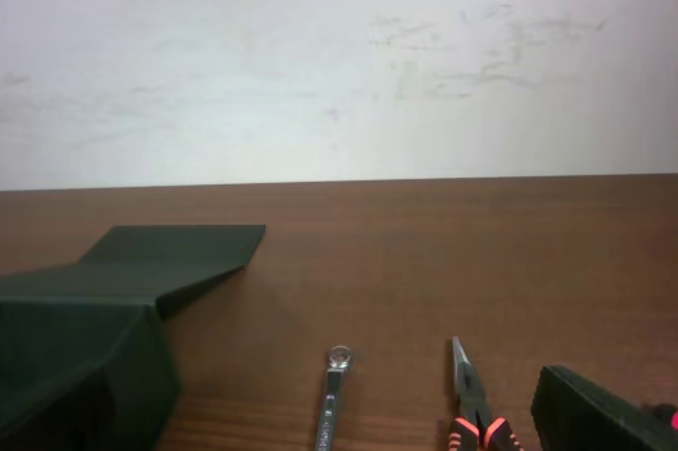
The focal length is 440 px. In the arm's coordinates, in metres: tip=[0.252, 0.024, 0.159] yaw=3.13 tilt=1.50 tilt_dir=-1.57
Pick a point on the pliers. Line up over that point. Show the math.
Pliers: pixel (477, 428)
Spot straight below the gripper: below the image
Offset right in the image ~ 0.078 m
Offset up in the image ~ 0.103 m
Image right, in the arm's axes = (cos(yaw), sin(yaw)) = (cos(3.13), sin(3.13)) = (-1.000, 0.012)
Image up, in the arm's axes = (-sin(yaw), cos(yaw)) = (-0.012, -1.000)
Move = offset right * image right + offset up * image up = 0.078 * (-1.000, 0.012) + 0.103 * (-0.012, -1.000) = (-0.079, -0.102) m
Target = tip + move = (0.252, 0.024) + (-0.079, -0.102) = (0.173, -0.078) m
Length of the move = sqrt((-0.079)**2 + (-0.102)**2) = 0.129 m
Lined up before the move (within 0.02 m)? 0.129 >= 0.02, so no
